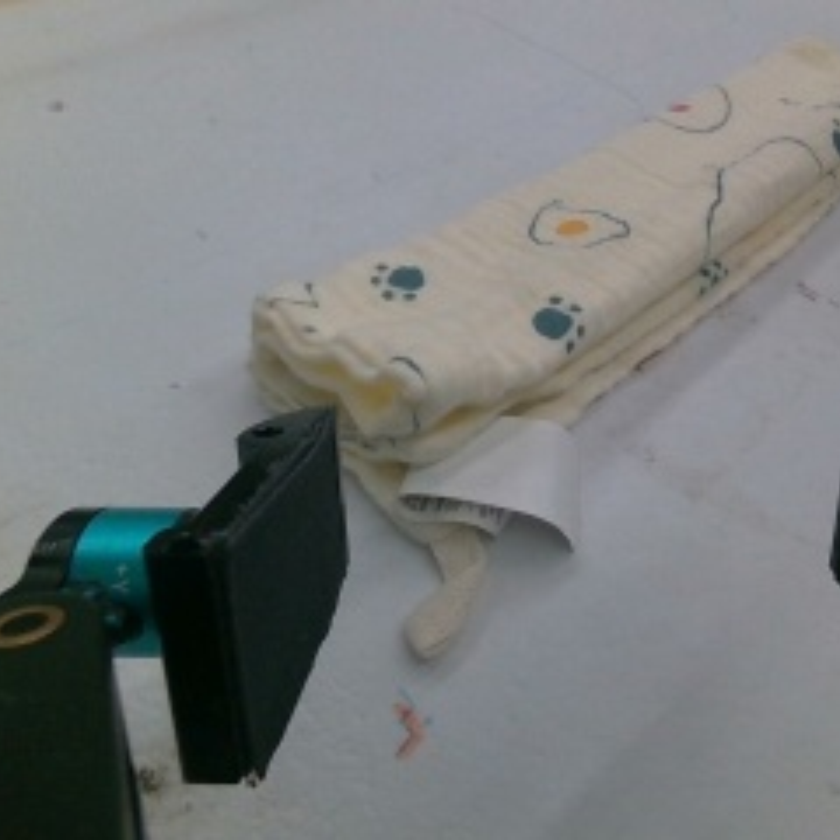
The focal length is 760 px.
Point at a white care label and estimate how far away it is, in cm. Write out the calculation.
Location: (509, 474)
Opposite edges: (434, 462), (579, 488)
Size in the image = √((579 - 434)² + (488 - 462)²) = 147 px
Real size ≈ 3.7 cm
Depth = focal length × real size / size in the image = 760 × 3.7 / 147 = 19.1 cm
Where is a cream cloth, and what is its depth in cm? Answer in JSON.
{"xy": [488, 323], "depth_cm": 19.0}
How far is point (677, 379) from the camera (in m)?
0.225
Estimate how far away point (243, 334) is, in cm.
22.0
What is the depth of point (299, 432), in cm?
9.4
